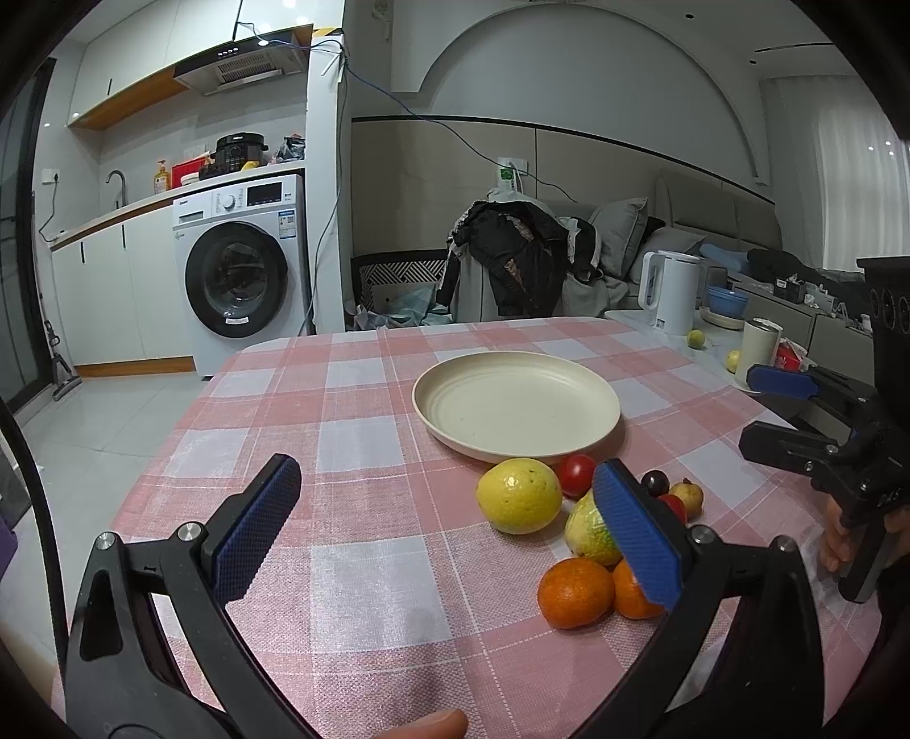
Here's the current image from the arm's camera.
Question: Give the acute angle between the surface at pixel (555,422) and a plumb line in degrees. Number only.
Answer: 89

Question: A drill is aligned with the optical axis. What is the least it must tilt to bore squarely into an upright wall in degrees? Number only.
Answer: 25

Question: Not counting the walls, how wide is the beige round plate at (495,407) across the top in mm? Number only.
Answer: 187

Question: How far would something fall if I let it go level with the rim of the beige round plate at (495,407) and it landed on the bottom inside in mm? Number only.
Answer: 22

